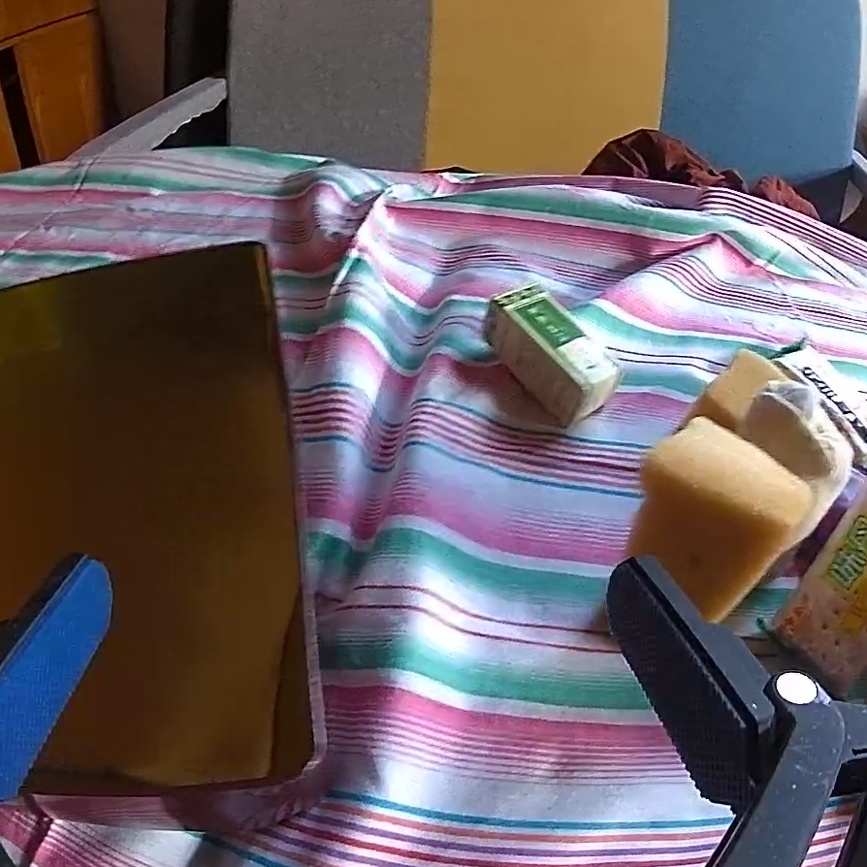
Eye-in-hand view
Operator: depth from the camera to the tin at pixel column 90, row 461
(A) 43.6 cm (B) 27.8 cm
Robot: (B)
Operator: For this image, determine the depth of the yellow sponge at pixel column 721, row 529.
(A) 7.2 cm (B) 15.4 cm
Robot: (B)
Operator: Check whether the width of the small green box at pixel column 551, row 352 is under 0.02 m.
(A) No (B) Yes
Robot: (A)
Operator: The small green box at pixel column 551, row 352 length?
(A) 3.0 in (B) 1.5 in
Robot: (A)
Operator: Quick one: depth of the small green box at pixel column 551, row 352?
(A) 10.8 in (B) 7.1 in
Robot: (A)
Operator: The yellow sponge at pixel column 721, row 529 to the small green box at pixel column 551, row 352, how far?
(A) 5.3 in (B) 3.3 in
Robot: (A)
